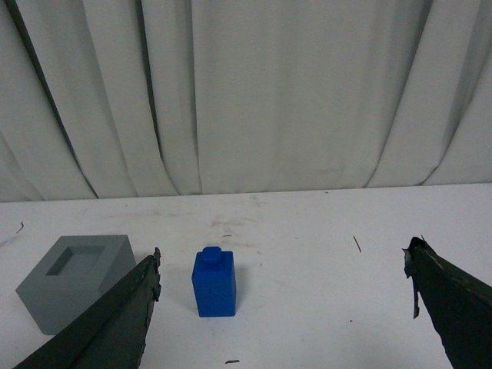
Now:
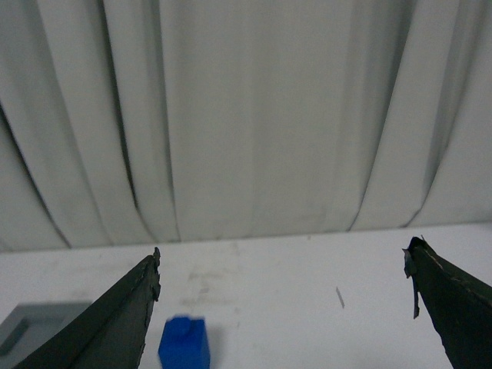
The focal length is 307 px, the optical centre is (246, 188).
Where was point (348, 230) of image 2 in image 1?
[365, 185]
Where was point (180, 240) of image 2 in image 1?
[201, 192]
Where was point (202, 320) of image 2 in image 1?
[231, 252]
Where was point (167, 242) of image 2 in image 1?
[189, 194]
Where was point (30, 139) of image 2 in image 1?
[61, 87]
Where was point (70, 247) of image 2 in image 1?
[97, 196]
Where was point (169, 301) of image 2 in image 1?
[195, 244]
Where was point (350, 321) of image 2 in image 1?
[367, 264]
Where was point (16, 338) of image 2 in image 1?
[63, 263]
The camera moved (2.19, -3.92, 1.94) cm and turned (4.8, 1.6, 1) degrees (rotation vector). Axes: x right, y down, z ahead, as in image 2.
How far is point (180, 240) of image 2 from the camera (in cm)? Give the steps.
In image 1: (201, 192)
Lens distortion: small
With the camera's turn undone = (201, 192) rotated by (-4.8, -1.6, -1) degrees = (192, 219)
Parallax in y = 219 - 240 = -21 px
Pixels from centre = 219 - 188 = 31 px
Depth = (focal length · move down - pixels from centre · move ahead) / parallax = (307 · (-3.92) - 31 · 1.94) / (-21) = (-1203.44 - 60.14) / (-21) = -1263.58 / (-21) = 60.2 cm
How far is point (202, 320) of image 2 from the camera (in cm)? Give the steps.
In image 1: (231, 252)
Lens distortion: small
With the camera's turn undone = (231, 252) rotated by (-4.8, -1.6, -1) degrees = (223, 280)
Parallax in y = 280 - 320 = -40 px
Pixels from centre = 280 - 188 = 92 px
Depth = (focal length · move down - pixels from centre · move ahead) / parallax = (307 · (-3.92) - 92 · 1.94) / (-40) = (-1203.44 - 178.48) / (-40) = -1381.92 / (-40) = 34.5 cm
